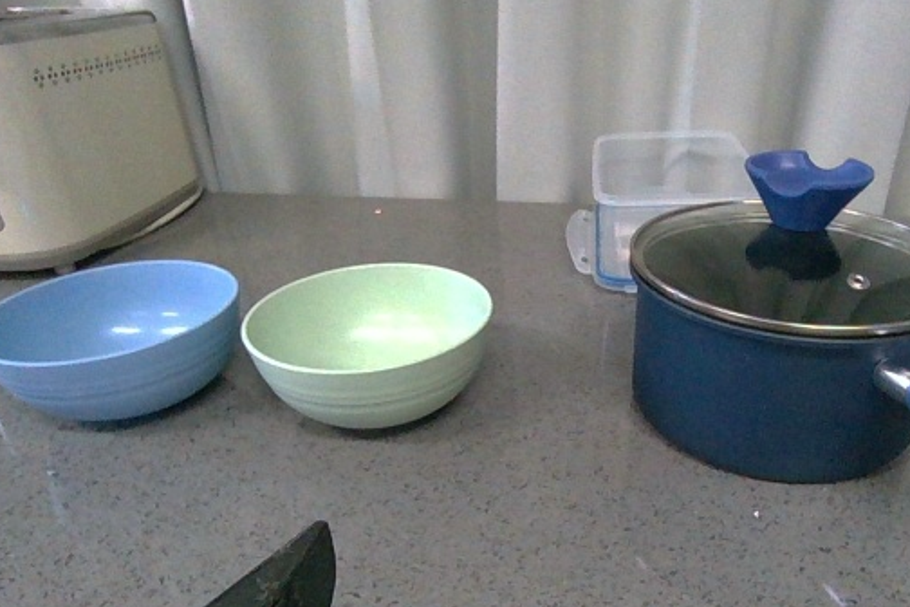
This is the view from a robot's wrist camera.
Q1. How far must I translate sideways so my jaws align with the blue handle located at 802,196?
A1. 10.6 centimetres right

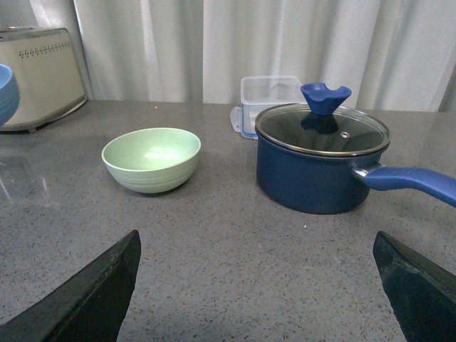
Q2. How far must I translate sideways so my jaws align with the green bowl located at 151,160?
A2. 12.8 centimetres left

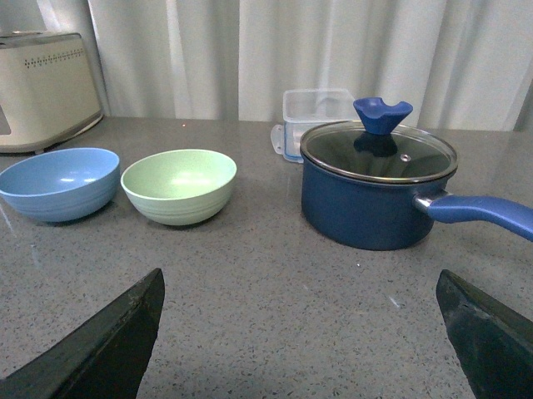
Q3. How far must I translate sideways so my jaws align with the green bowl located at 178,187?
A3. 12.6 centimetres left

